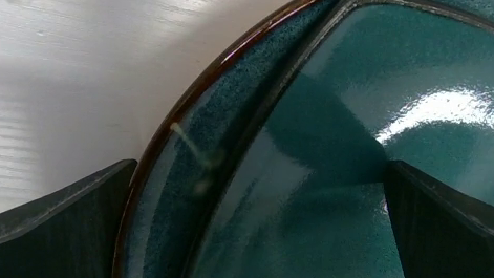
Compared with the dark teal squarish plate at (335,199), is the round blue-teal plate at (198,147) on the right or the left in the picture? left
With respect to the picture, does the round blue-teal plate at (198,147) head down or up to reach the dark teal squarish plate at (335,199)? down
